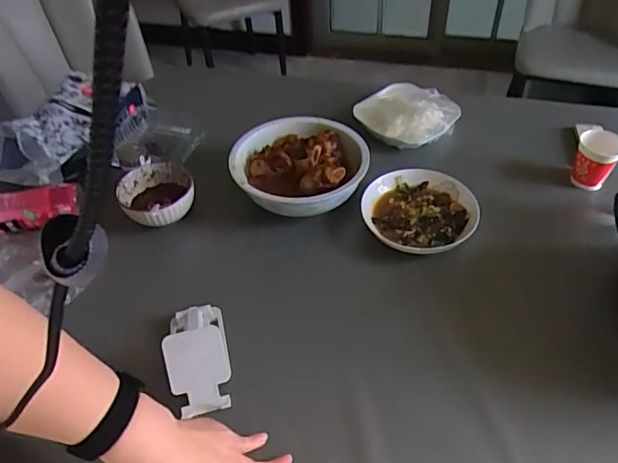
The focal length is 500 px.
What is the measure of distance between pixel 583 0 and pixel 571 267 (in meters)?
1.836

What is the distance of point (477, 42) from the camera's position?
2.472m

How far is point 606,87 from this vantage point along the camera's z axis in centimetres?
165.1

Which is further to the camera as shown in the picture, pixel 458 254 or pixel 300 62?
pixel 300 62

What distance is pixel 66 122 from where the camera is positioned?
889mm

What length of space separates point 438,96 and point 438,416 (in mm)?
628

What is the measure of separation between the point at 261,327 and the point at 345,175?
26.5 cm

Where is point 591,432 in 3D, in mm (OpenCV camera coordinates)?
(353, 252, 594)

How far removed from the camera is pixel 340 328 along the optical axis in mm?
746

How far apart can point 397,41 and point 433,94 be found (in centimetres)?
171.3

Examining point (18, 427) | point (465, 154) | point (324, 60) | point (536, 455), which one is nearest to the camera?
point (18, 427)

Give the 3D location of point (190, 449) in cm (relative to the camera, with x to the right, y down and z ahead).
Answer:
(-10.0, 18.7, 43.4)

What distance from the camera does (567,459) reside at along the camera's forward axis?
585 millimetres

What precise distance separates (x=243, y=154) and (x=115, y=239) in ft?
0.781

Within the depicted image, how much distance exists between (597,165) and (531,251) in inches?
8.45

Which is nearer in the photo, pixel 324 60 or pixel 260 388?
pixel 260 388

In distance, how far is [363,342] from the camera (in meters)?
0.737

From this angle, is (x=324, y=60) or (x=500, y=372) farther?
(x=324, y=60)

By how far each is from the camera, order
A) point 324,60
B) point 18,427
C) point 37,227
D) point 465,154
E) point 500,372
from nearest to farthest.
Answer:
point 18,427
point 500,372
point 37,227
point 465,154
point 324,60

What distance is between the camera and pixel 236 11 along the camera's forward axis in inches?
90.36

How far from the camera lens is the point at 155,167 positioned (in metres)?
0.834

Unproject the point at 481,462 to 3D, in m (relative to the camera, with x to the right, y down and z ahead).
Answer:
(0.220, 0.293, 0.615)

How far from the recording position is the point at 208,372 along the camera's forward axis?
59.7 centimetres
